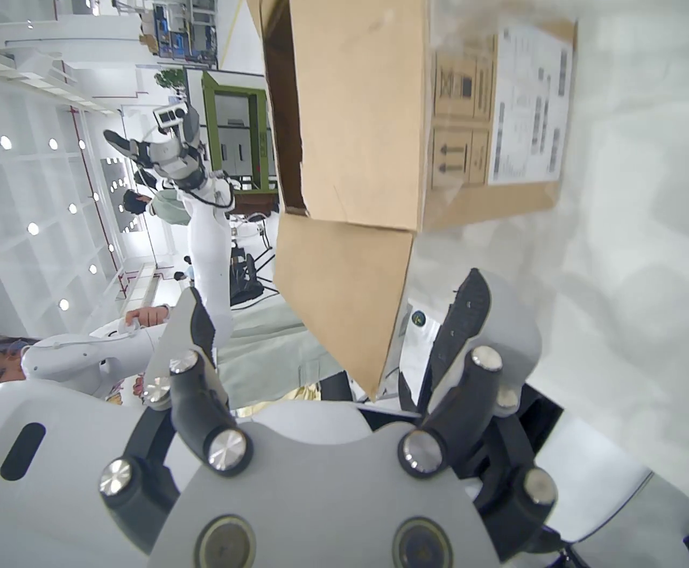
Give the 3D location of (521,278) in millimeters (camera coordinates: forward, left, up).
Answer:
(259, -192, -4)

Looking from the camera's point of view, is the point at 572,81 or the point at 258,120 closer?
the point at 572,81

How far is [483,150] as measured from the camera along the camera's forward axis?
157mm

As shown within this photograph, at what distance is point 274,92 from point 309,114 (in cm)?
20.8

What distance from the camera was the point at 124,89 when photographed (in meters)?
4.635

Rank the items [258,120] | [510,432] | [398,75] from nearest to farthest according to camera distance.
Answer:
[510,432]
[398,75]
[258,120]

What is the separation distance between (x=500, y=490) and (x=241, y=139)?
198.4 cm

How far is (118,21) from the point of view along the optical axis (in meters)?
3.680

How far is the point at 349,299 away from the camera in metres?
0.220

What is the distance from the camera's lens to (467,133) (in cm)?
14.7

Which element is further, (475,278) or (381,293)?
(381,293)

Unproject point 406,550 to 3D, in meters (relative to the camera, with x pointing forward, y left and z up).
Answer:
(0.043, -0.013, -0.050)

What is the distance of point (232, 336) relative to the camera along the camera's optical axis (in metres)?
0.758

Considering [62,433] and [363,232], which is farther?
[62,433]

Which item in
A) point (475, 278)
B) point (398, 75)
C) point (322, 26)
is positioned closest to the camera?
point (475, 278)

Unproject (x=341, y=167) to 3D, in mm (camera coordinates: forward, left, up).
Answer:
(190, -3, 80)

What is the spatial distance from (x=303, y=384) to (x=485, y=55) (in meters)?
0.831

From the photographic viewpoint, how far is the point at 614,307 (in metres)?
0.190

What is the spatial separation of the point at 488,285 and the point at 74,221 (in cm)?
700.8

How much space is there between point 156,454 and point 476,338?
0.097 meters

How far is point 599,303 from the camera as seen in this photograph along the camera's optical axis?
0.656 feet

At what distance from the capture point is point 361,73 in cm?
15.3

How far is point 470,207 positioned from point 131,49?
6.437 metres
